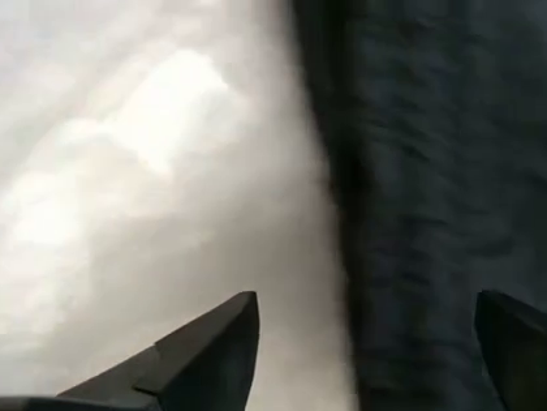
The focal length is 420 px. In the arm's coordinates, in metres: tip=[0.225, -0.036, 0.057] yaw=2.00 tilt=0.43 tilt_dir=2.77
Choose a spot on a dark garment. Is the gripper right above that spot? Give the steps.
Dark garment: pixel (529, 121)
Spot straight below the gripper: (310, 282)
Gap right in the picture ~ 0.091 m
Gap up in the picture ~ 0.064 m
Picture right, in the arm's axes = (cos(yaw), sin(yaw)) = (cos(2.00), sin(2.00)) = (-0.416, 0.909)
Picture up, in the arm's axes = (-sin(yaw), cos(yaw)) = (-0.909, -0.416)
Move = gap right * picture right + gap up * picture up = 0.091 * (-0.416, 0.909) + 0.064 * (-0.909, -0.416) = (-0.096, 0.056) m
Target = tip + move = (0.225, -0.036) + (-0.096, 0.056) = (0.129, 0.020) m
Distance to move = sqrt((-0.096)**2 + 0.056**2) = 0.111 m
Lined up (within 0.02 m)? 0.111 >= 0.02, so no
